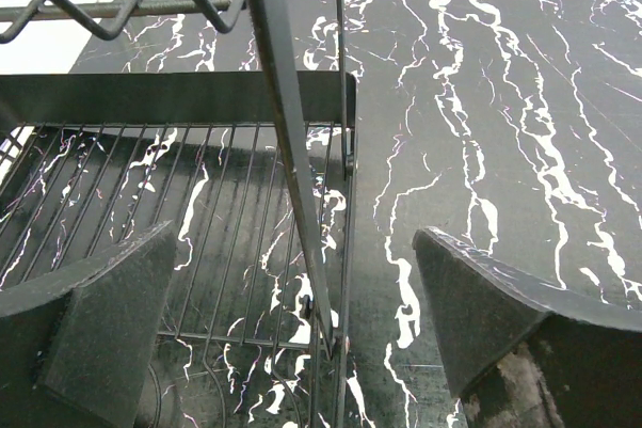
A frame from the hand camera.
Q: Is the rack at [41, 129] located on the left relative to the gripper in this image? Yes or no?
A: Yes
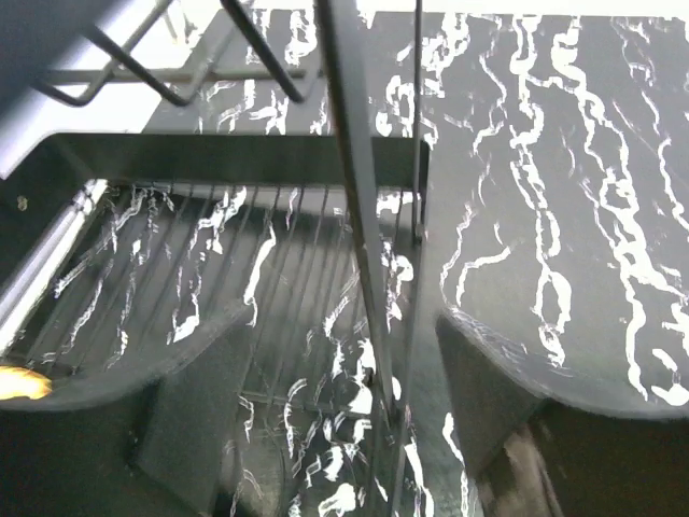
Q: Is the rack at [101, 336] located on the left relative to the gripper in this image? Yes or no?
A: Yes
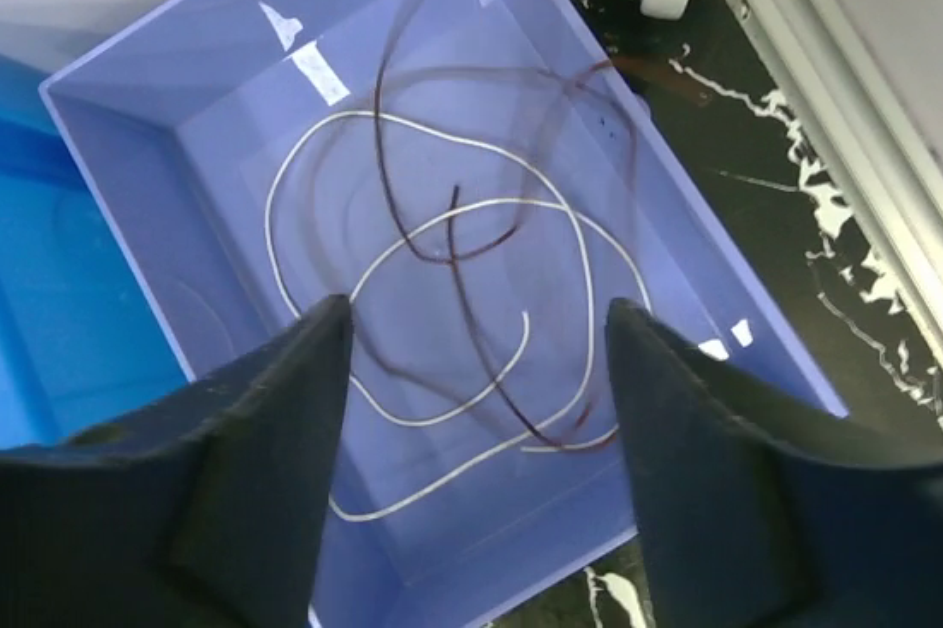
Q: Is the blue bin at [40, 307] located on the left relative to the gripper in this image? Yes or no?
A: Yes
